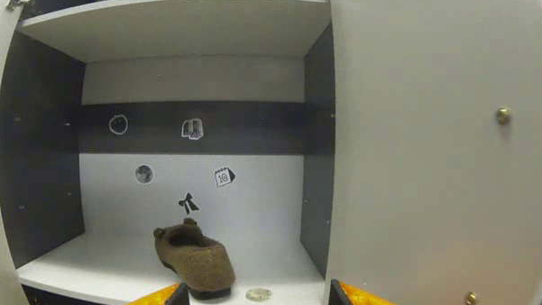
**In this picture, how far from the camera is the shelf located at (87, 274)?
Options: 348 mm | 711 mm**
348 mm

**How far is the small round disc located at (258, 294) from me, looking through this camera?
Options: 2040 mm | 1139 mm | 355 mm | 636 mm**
355 mm

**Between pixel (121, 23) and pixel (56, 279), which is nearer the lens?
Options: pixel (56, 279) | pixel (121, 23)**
pixel (56, 279)

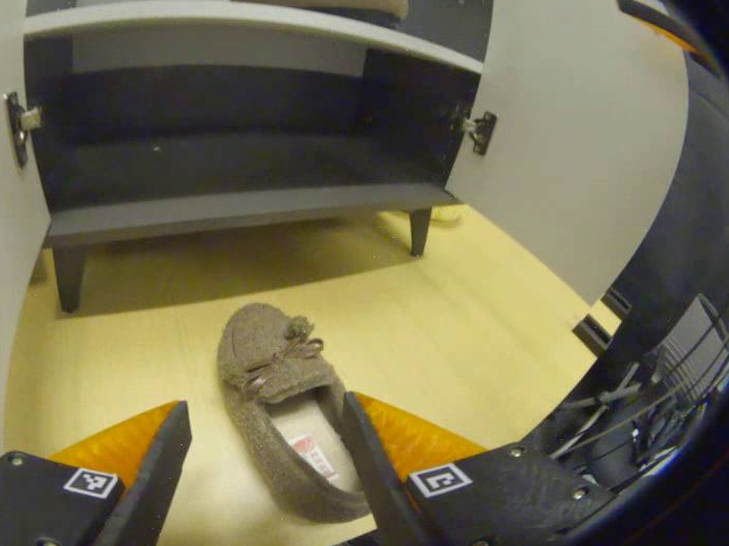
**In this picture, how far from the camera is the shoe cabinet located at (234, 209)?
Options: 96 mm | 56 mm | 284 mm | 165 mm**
284 mm

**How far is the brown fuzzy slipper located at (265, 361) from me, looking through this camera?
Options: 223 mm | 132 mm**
223 mm

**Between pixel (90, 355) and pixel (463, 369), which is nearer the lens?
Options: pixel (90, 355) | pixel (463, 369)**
pixel (90, 355)

